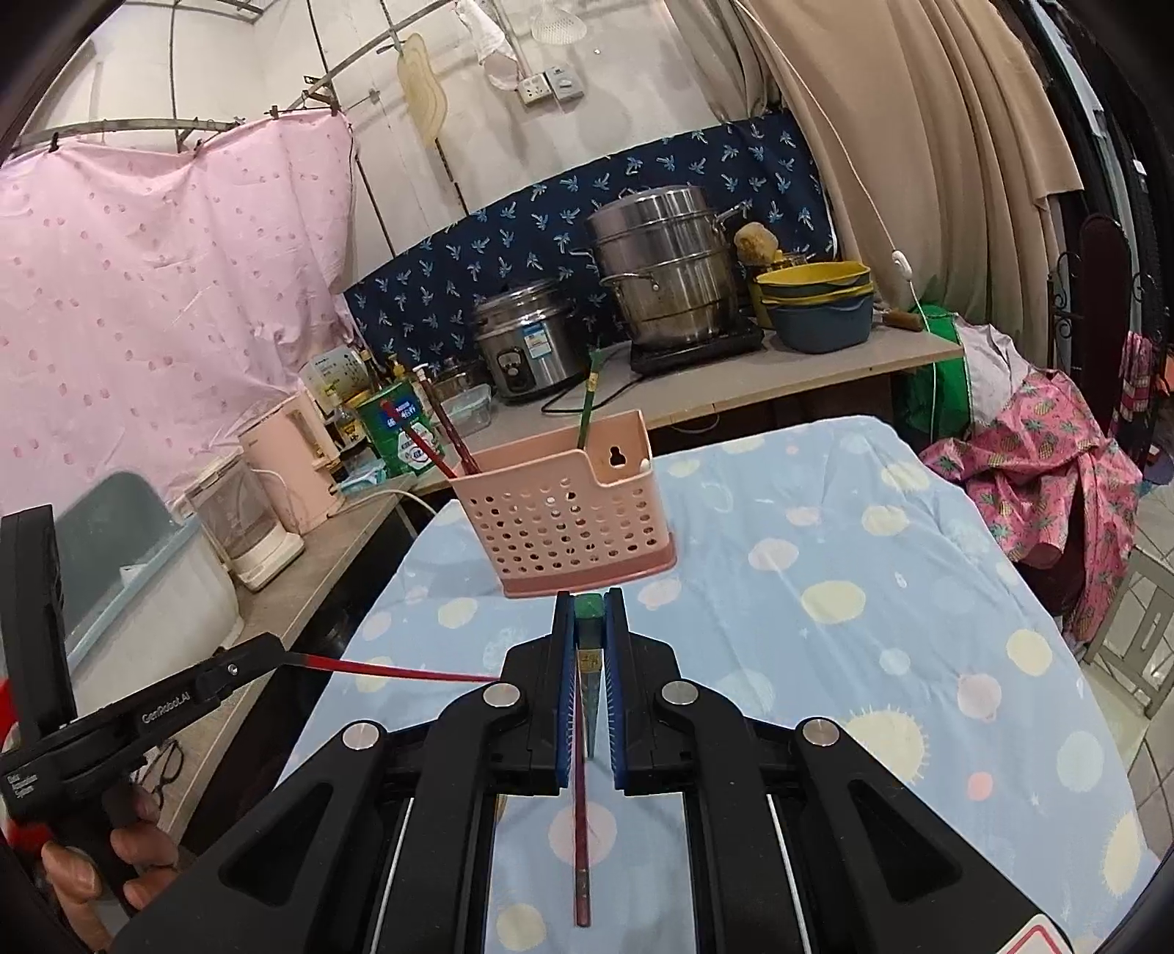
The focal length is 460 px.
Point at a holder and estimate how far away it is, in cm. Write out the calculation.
Location: (566, 514)
Edges: (478, 536), (657, 487)
Size in pixels = sqrt((657 - 478)**2 + (536 - 487)**2) = 186 px
Physical size ~ 18.0 cm
Distance = focal length * physical size / size in pixels = 460 * 18.0 / 186 = 44.5 cm
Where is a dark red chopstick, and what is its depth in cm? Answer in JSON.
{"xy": [582, 830], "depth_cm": 23.3}
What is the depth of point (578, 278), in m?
1.159
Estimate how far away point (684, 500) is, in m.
0.525
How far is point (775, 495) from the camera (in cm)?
47.3
